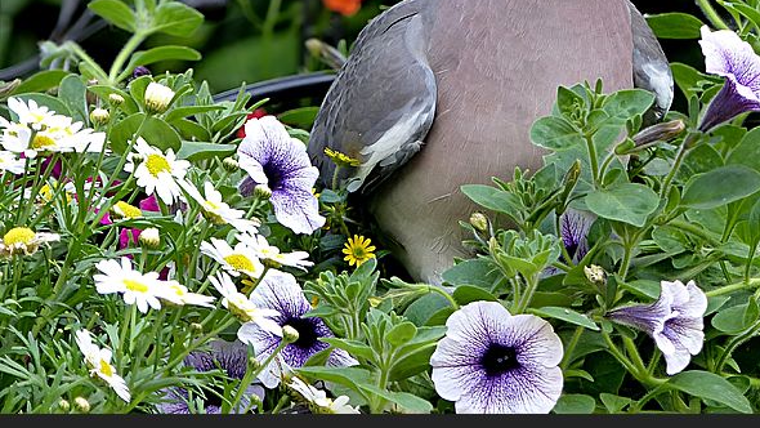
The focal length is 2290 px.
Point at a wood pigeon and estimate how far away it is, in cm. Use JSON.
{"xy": [501, 38], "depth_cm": 121.0}
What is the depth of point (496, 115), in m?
1.201
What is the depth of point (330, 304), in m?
1.063
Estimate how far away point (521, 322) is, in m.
1.029
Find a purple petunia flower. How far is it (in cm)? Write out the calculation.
Position in the image: (497, 361)
Edges: (437, 348), (562, 375)
Size in the image = sqrt((562 - 437)^2 + (375 - 348)^2) = 128 px
Real size ≈ 5.8 cm
Distance from the camera = focal length * real size / size in the image = 2290 * 5.8 / 128 = 103.8 cm
